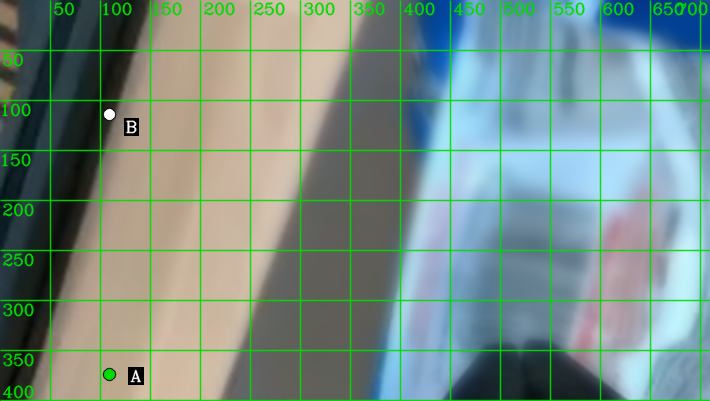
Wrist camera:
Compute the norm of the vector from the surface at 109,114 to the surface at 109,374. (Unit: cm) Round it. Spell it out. seven centimetres
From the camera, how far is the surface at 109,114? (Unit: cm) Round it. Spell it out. twenty-four centimetres
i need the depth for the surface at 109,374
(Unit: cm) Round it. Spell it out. twenty-three centimetres
